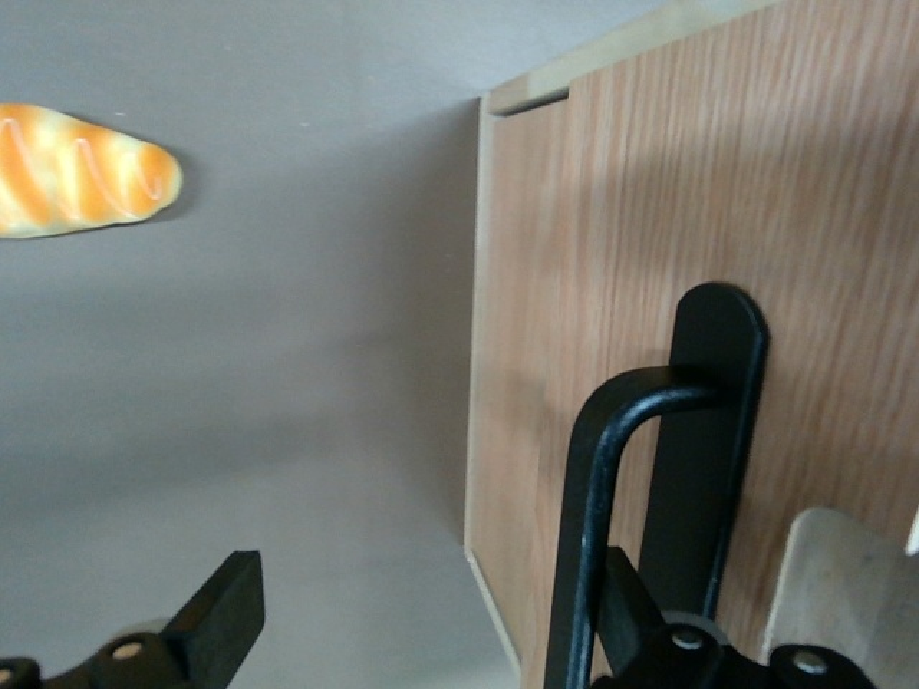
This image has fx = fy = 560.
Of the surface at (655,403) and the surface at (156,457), the surface at (156,457) is lower.
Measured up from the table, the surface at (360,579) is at 0 centimeters.
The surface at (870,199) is 28 centimeters above the table.
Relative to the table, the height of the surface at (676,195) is 22 centimeters.
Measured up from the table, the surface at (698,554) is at 26 centimeters.
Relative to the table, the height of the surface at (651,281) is 22 centimeters.
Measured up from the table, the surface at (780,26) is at 25 centimeters.
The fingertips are 23 centimeters off the table.
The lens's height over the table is 36 centimeters.
